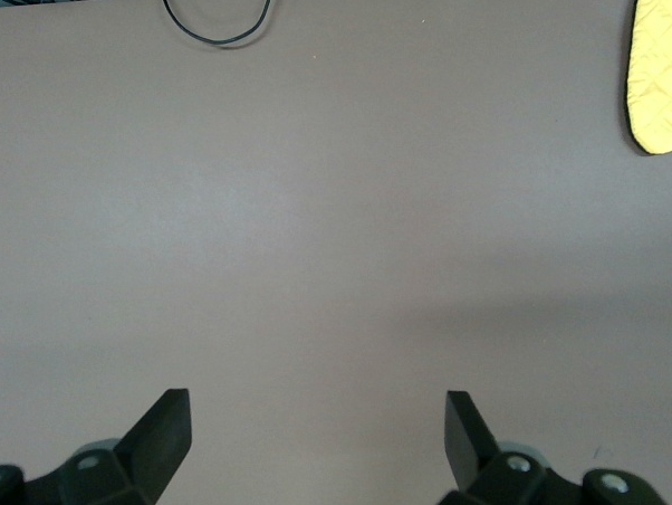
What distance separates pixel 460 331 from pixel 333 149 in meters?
0.31

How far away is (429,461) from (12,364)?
2.043 ft

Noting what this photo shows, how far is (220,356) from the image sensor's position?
24.51 inches

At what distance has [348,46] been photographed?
0.59m

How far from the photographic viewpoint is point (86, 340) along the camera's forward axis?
0.63 m

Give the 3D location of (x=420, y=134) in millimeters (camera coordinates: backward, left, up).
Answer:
(-594, -116, 162)

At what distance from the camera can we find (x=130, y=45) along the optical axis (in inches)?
23.93

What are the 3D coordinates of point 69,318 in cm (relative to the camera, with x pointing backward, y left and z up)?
(-63.1, 38.6, -9.6)

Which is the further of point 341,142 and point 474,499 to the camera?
point 341,142

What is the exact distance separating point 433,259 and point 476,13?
1.118 ft

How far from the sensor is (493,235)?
1.953 feet

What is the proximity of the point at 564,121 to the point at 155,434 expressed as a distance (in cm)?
63.2

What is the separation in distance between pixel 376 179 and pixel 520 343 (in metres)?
0.31

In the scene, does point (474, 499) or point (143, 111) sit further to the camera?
point (143, 111)

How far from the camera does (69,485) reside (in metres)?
0.10

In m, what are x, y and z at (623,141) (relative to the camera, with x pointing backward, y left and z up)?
(-0.581, -0.395, 0.153)

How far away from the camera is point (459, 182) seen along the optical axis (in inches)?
23.40

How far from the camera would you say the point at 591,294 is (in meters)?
0.59

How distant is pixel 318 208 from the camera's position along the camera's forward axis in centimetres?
60.5

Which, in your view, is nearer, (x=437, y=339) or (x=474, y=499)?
(x=474, y=499)

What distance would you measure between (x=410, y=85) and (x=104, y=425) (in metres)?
0.66
